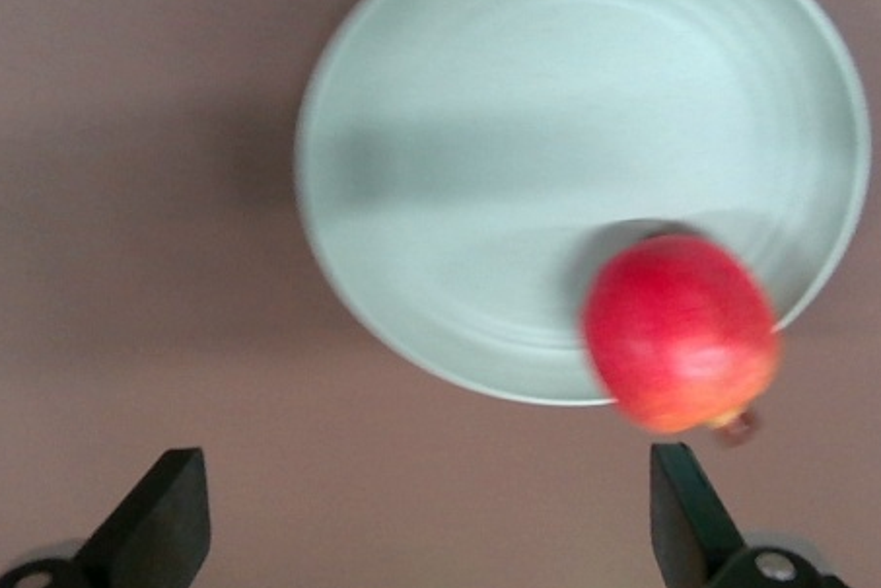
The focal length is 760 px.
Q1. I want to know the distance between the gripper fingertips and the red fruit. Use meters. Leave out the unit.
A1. 0.15

